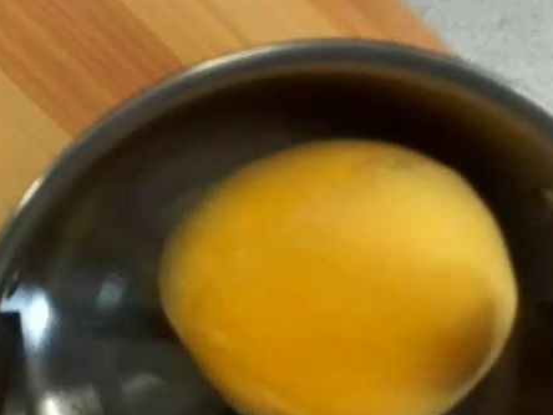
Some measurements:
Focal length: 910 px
> Point (204, 13) — depth? Measure in centimetres. Round it. Tell me briefly.
Estimated at 22cm.
> How far is the yellow plush toy at (339, 290) from where the picture was taken? Measure in centimetres. Round it. Answer in a sentence.
It's roughly 17cm from the lens.
> What's the depth of point (255, 213) in this frame? Measure in centimetres. Round it. Answer in a sentence.
I'd estimate 17cm.
> which of point (30, 106) and point (297, 399) does the camera see from farther away
Tell me briefly.
Point (30, 106), by depth.
